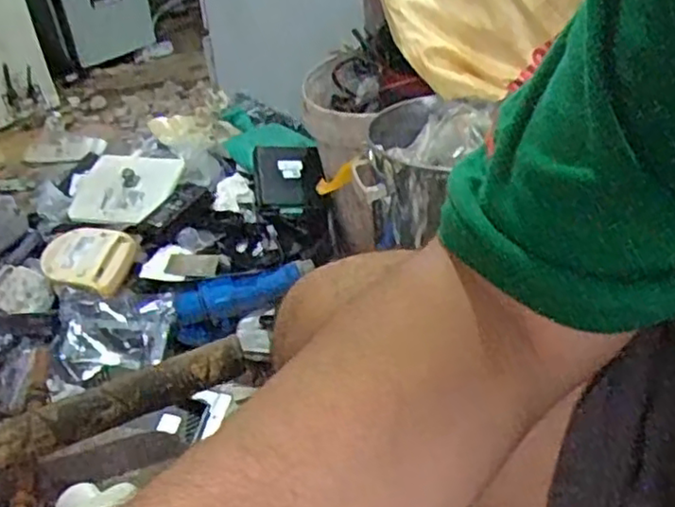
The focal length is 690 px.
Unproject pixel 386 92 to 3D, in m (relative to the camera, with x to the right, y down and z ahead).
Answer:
(0.072, -0.238, 1.012)

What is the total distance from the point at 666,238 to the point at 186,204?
1.069m

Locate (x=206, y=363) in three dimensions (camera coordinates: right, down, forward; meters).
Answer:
(-0.098, 0.082, 0.512)

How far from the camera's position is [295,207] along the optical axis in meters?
1.252

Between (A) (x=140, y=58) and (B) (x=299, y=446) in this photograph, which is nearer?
(B) (x=299, y=446)

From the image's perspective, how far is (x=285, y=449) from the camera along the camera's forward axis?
24.5cm

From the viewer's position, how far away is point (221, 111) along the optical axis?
150.9 cm

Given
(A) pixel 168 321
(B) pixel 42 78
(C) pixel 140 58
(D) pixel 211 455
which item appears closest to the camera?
(D) pixel 211 455

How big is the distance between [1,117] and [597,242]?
2.159 metres

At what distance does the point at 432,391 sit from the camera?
10.57 inches

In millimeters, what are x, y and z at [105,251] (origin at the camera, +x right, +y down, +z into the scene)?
(-389, -4, 1149)

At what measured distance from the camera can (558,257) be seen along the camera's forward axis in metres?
0.274

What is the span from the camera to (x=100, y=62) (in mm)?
2552

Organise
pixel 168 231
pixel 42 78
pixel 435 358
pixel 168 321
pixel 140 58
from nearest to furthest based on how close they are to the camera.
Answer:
pixel 435 358, pixel 168 321, pixel 168 231, pixel 42 78, pixel 140 58

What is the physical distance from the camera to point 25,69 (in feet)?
6.645

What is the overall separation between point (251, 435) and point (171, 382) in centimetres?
27.7

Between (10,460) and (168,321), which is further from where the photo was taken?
(168,321)

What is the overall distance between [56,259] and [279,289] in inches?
14.80

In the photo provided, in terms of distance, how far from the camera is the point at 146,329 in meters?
1.093

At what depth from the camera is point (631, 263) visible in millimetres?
266

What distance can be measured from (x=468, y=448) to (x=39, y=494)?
0.348 metres

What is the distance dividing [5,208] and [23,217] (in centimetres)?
3.8
